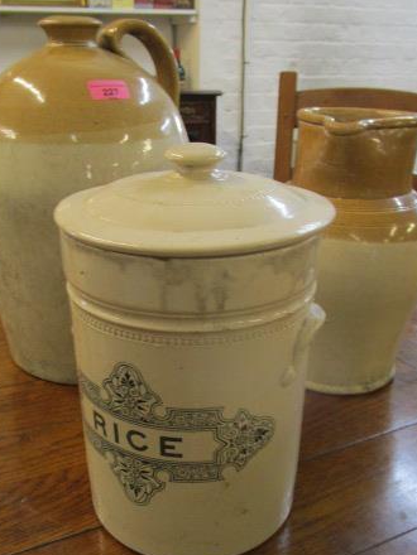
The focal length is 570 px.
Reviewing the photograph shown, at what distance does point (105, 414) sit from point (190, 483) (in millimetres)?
69

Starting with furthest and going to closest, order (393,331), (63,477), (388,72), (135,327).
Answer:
(388,72) > (393,331) > (63,477) > (135,327)

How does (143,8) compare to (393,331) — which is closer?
(393,331)

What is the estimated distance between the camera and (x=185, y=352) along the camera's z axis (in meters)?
0.32

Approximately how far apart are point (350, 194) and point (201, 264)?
0.27 metres

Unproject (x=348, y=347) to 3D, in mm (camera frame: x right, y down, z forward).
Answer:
(135, 68, 552)

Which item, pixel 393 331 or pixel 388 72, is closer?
pixel 393 331

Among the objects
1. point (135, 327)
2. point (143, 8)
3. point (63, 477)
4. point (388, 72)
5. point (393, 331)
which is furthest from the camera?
point (388, 72)

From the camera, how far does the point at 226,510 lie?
0.37 m

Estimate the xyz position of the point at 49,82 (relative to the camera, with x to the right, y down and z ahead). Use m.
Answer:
(-0.15, -0.18, 0.54)

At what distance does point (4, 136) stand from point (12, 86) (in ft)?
0.18

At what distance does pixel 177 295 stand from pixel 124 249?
4cm

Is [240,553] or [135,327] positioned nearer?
[135,327]

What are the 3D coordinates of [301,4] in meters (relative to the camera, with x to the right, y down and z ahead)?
(0.44, -1.28, 2.75)

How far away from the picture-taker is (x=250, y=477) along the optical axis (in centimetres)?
37

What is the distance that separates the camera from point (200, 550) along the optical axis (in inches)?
14.9

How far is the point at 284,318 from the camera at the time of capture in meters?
0.34

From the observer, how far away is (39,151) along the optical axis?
53 centimetres

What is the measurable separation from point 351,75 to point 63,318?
9.07 ft

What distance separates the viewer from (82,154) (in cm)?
53

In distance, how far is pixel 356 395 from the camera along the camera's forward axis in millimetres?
576

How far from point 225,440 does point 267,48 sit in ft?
8.78

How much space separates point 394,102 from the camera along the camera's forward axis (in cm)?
120
